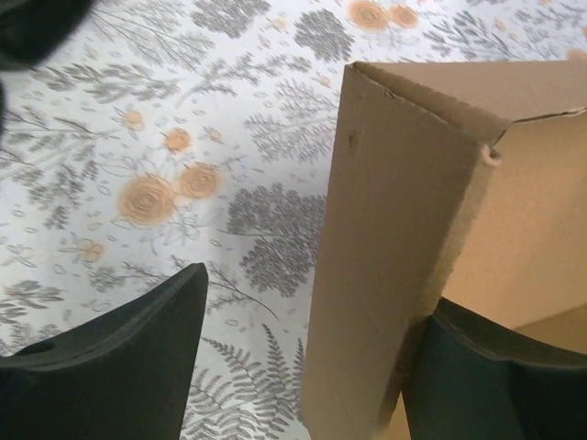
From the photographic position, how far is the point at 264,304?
0.288m

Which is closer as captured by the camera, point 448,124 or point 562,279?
point 448,124

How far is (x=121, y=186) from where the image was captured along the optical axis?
295 millimetres

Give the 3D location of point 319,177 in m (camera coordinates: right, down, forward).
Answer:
(0.022, -0.036, 0.331)

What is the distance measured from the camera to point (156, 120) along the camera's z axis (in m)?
0.317

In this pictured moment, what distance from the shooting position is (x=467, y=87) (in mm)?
98

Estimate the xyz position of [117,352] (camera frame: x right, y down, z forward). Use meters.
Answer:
(-0.035, 0.026, 0.078)

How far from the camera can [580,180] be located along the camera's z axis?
209 millimetres

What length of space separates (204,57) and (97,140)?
4.60 inches

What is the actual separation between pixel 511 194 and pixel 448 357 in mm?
141

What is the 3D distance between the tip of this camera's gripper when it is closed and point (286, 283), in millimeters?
150

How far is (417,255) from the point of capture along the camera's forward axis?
9.9 centimetres

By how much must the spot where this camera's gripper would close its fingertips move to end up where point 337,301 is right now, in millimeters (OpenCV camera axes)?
(16, 11, 1)

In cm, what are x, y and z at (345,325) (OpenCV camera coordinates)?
(1.9, 4.0, 14.7)

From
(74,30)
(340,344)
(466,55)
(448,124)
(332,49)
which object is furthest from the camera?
(466,55)

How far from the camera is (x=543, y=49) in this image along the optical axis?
0.441m

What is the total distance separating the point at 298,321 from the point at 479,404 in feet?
0.737

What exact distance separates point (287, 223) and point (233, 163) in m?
0.065

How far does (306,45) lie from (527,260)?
26.8 cm

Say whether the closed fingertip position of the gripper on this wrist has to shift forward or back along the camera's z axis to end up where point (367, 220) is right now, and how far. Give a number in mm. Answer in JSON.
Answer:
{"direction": "back", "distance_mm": 30}

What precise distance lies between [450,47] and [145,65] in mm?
305

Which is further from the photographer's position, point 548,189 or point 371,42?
point 371,42

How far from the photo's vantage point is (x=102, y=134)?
0.999ft

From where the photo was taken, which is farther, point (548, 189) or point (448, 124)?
point (548, 189)

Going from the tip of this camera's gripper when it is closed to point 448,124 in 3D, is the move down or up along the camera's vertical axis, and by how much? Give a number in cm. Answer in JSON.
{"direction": "up", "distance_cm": 4.1}

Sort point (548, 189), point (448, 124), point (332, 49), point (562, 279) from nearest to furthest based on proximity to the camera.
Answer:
point (448, 124), point (548, 189), point (562, 279), point (332, 49)

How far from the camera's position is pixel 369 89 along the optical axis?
0.108 metres
